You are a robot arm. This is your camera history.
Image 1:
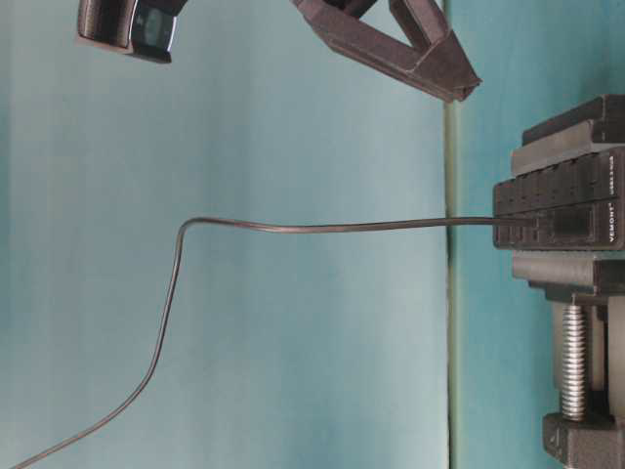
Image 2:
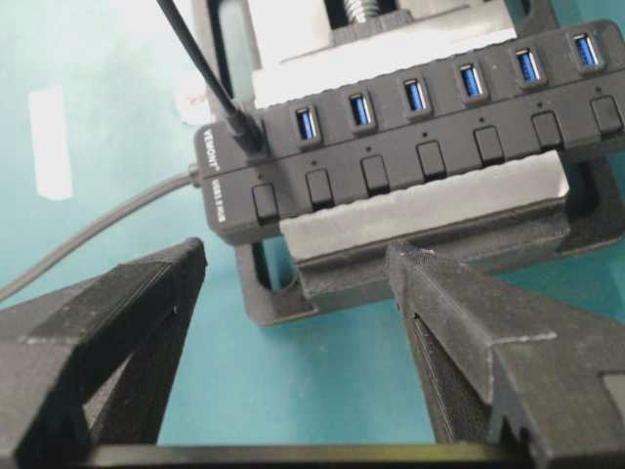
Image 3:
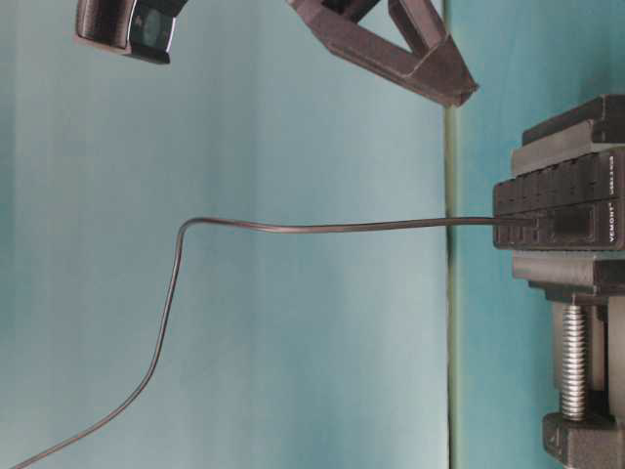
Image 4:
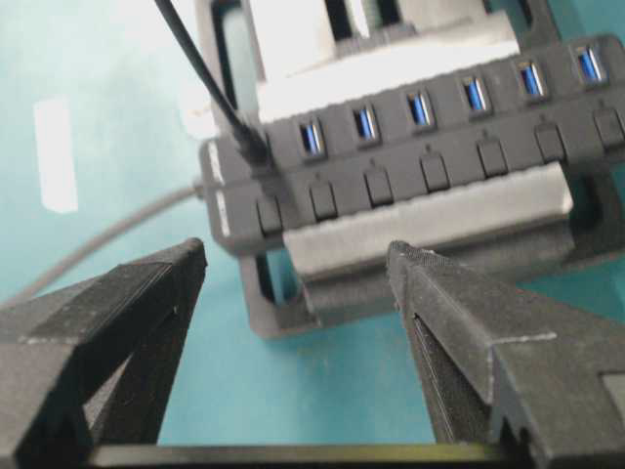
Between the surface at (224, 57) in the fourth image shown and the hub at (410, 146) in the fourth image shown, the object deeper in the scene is the surface at (224, 57) in the fourth image shown.
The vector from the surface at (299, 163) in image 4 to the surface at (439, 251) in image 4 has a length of 2.4 inches.
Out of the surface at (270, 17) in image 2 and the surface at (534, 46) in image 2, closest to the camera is the surface at (534, 46) in image 2.
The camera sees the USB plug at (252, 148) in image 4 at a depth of 8.8 inches.
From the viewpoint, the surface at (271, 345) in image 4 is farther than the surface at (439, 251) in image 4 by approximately 2.0 inches.
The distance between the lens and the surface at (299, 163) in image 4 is 9.3 inches.
